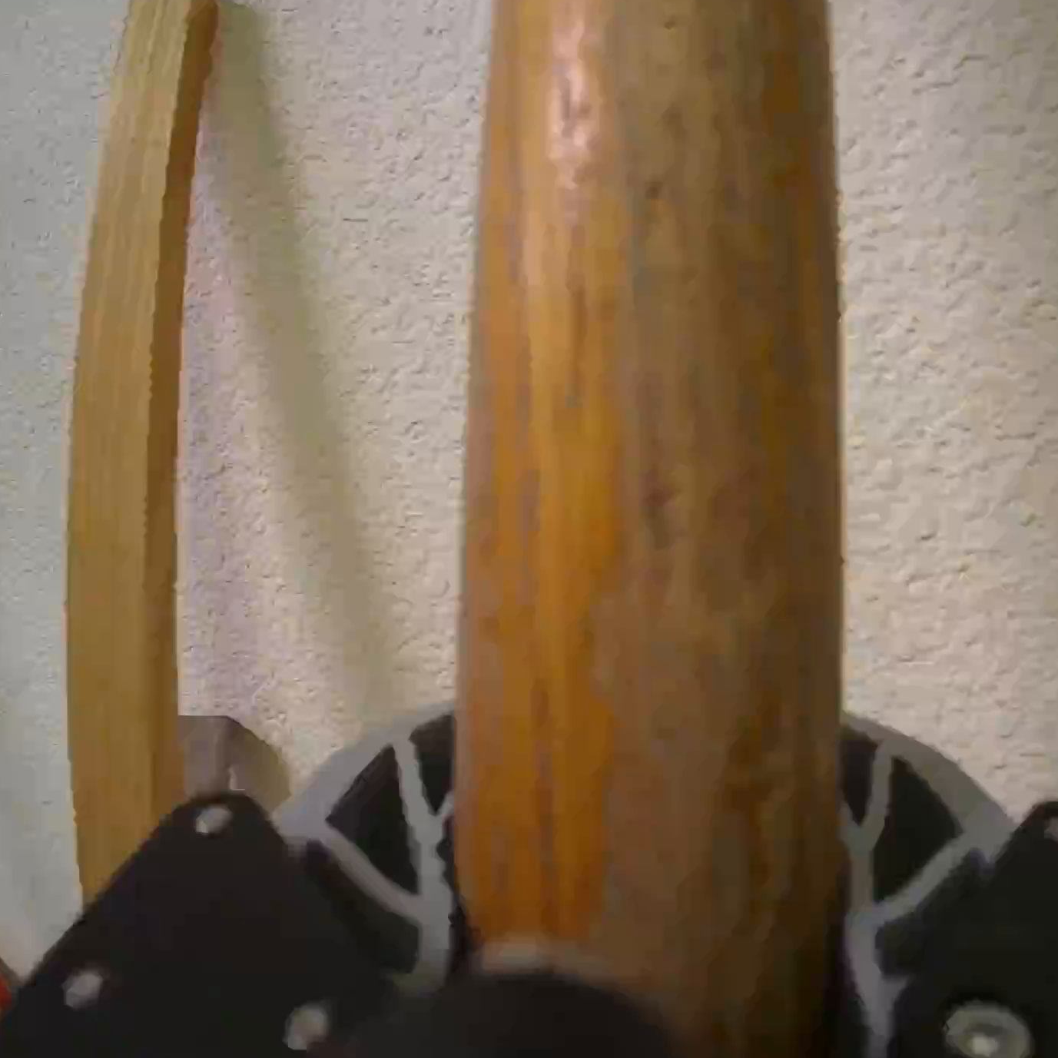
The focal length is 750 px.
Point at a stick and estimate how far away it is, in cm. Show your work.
Pixel: (654, 449)
Edges: (465, 489), (839, 492)
Size in pixels = sqrt((839 - 465)**2 + (492 - 489)**2) = 374 px
Real size ~ 3.4 cm
Depth = focal length * real size / size in pixels = 750 * 3.4 / 374 = 6.8 cm
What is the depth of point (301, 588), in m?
0.21
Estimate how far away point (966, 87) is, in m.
0.15
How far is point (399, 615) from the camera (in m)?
0.20
